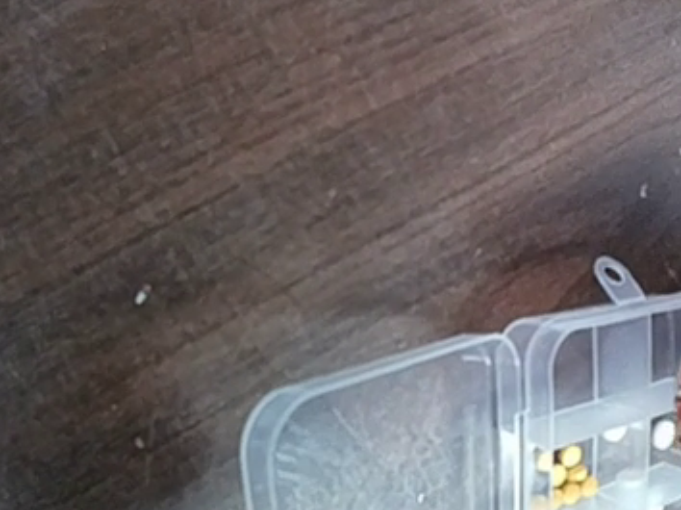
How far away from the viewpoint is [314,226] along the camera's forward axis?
129mm

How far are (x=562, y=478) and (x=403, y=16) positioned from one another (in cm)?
11.3

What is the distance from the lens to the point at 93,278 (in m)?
0.113

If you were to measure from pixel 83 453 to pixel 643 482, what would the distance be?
137 millimetres

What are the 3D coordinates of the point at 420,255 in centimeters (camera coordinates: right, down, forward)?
(1.7, 0.0, 13.8)

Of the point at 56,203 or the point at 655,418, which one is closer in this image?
the point at 56,203

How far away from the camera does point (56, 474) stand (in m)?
0.110

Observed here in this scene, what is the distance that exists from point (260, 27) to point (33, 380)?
0.269 feet

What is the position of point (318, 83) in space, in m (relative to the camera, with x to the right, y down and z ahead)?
(-0.004, -0.035, 0.129)

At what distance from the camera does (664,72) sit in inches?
6.59

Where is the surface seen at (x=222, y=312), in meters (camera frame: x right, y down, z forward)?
(-0.023, 0.011, 0.122)

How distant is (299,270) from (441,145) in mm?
42

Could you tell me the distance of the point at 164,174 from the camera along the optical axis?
11.8cm

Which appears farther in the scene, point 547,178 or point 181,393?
point 547,178

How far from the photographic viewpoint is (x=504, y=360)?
0.466 ft

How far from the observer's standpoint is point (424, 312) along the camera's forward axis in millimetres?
138

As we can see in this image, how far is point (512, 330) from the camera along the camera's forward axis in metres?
0.145

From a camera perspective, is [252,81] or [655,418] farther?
[655,418]

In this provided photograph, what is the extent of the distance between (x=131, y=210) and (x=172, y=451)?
0.047 m

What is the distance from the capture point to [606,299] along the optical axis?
0.516ft

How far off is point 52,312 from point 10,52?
50 mm
